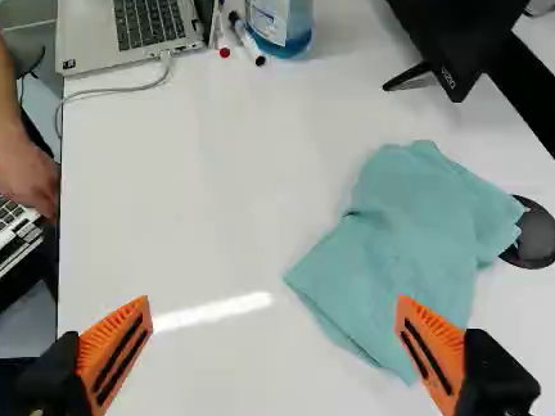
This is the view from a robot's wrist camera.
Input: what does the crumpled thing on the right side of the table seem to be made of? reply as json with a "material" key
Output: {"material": "fabric"}
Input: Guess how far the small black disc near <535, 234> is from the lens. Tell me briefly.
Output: Roughly 34.4 cm from the viewpoint.
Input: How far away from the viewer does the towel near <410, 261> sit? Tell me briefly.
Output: The towel near <410, 261> sits about 30.9 cm away.
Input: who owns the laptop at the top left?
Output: can't tell from the photo
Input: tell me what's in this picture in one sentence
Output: a white table seen from above two orange gripper fingers, with a teal cloth, a laptop, some markers, a bottle of blue liquid and a round black object on it, and someone's arm at the left edge.
